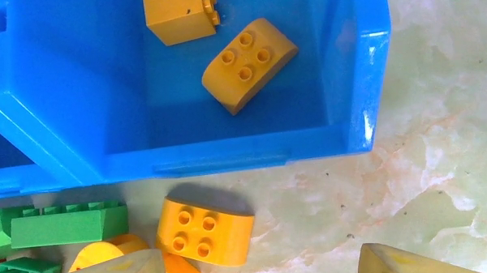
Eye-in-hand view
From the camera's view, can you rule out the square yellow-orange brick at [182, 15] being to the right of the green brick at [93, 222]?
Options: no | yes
no
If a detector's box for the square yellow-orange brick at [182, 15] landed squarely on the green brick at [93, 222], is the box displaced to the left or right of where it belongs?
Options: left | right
left
